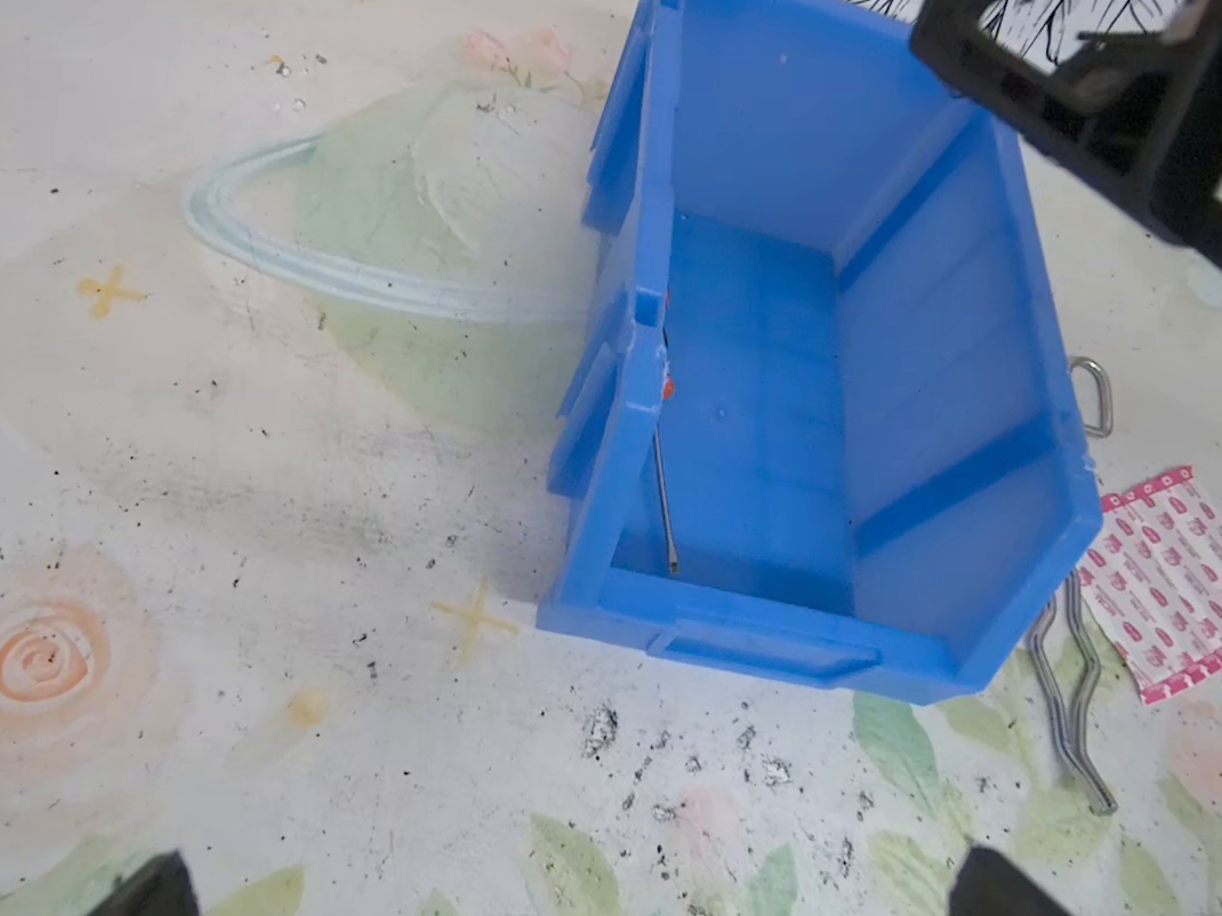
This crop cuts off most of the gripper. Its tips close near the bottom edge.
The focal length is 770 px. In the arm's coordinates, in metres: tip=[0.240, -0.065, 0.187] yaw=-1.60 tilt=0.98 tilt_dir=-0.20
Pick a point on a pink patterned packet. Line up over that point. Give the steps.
Pink patterned packet: pixel (1183, 585)
Spot straight below the gripper: (432, 909)
Gap right in the image ~ 0.364 m
Gap up in the image ~ 0.133 m
Image right, in the arm's axes = (cos(yaw), sin(yaw)) = (cos(-1.60), sin(-1.60)) = (-0.029, -1.000)
Image up, in the arm's axes = (-sin(yaw), cos(yaw)) = (1.000, -0.029)
Move = gap right * image right + gap up * image up = 0.364 * (-0.029, -1.000) + 0.133 * (1.000, -0.029) = (0.122, -0.368) m
Target = tip + move = (0.240, -0.065) + (0.122, -0.368) = (0.362, -0.433) m
Length of the move = sqrt(0.122**2 + (-0.368)**2) = 0.388 m
Lined up before the move (within 0.02 m)? 0.388 >= 0.02, so no
